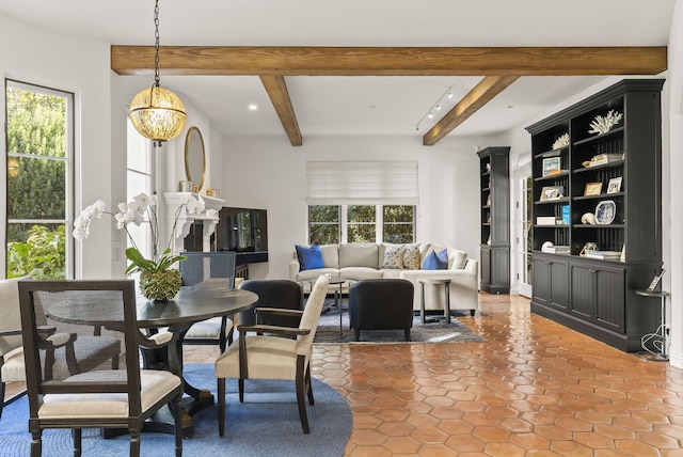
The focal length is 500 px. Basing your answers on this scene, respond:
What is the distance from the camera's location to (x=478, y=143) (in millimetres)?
9258

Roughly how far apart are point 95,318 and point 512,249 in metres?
7.52

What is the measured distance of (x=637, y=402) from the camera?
339 centimetres

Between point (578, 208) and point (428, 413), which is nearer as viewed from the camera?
point (428, 413)

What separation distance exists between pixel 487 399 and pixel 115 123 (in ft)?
12.6

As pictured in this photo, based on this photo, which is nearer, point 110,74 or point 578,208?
point 110,74

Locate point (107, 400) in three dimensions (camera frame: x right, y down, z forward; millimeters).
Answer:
(-1002, 737, 2154)

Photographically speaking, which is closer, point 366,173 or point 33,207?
point 33,207

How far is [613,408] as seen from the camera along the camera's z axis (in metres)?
3.27

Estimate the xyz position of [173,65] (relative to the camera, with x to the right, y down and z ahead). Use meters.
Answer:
(-1.43, -1.39, 4.29)

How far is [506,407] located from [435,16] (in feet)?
9.27

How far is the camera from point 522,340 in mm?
5188

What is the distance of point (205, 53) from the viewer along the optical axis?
170 inches

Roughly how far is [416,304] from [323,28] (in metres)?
3.81

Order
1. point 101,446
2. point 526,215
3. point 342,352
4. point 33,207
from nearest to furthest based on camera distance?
point 101,446
point 33,207
point 342,352
point 526,215

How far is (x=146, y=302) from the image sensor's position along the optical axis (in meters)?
2.98

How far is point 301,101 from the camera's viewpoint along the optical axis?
6.53 metres

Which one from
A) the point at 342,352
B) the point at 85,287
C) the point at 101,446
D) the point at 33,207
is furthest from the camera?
the point at 342,352

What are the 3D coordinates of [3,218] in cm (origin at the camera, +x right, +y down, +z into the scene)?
(-248, -7, 370)

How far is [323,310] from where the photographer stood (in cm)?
687

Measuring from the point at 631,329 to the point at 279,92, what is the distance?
4153 mm

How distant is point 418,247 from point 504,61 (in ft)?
13.8

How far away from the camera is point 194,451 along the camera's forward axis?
2.68m
